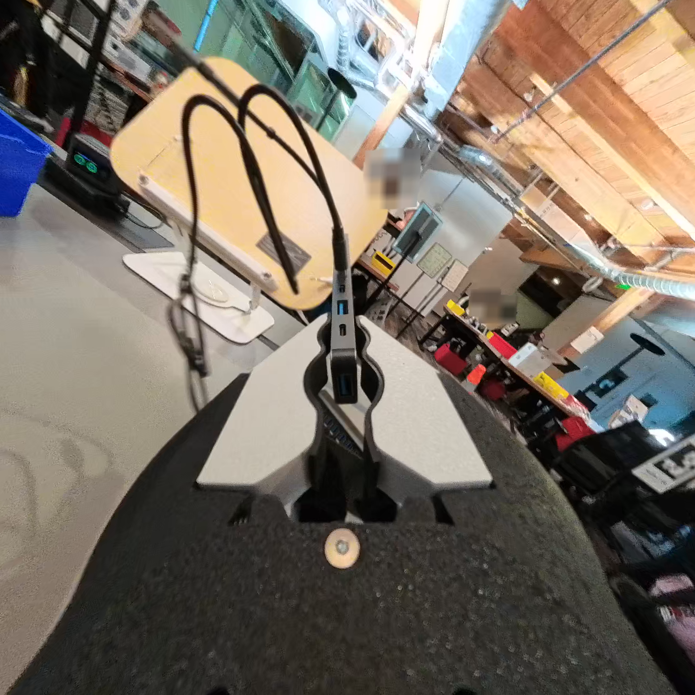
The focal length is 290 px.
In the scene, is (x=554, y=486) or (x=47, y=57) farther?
(x=47, y=57)

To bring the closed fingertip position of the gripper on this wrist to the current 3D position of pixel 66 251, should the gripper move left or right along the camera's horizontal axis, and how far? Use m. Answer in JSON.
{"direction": "left", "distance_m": 0.369}

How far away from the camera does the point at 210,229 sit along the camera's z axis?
37.4 cm

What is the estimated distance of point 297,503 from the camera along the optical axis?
0.889 ft

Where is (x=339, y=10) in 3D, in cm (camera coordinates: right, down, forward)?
(-10.4, -430.5, 372.3)

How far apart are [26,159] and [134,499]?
490 mm

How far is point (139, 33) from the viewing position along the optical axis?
4.289 metres

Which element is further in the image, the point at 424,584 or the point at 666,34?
the point at 666,34

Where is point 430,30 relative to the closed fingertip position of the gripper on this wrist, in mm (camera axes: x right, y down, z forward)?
(920, -3473, 3061)

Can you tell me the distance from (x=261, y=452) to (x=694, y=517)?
3.806 metres

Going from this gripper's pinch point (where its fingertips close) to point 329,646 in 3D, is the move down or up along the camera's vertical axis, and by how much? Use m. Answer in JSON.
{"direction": "down", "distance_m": 0.056}

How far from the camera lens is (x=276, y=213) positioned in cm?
41.6

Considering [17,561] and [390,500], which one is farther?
[390,500]

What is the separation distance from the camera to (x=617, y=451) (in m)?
2.157

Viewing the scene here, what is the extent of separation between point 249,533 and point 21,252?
48.1 cm

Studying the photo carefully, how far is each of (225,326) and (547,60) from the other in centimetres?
440.2

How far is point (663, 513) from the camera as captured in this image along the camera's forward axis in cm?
243.3

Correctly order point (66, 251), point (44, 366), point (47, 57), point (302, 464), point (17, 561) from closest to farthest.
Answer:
point (302, 464) < point (17, 561) < point (44, 366) < point (66, 251) < point (47, 57)

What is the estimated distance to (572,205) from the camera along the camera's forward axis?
489.6 cm

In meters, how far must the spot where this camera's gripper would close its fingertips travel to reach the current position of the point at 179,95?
0.472

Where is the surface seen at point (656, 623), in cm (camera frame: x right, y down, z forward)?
(124.1, 111.0, 117.3)

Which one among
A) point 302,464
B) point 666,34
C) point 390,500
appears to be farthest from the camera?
point 666,34

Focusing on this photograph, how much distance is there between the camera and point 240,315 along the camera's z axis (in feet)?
1.743

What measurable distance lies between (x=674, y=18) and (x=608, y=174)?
2722 mm

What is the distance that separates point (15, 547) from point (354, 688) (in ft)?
0.822

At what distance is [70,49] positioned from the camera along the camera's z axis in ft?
6.614

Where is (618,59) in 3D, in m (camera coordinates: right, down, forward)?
(2.563, -2.728, 2.759)
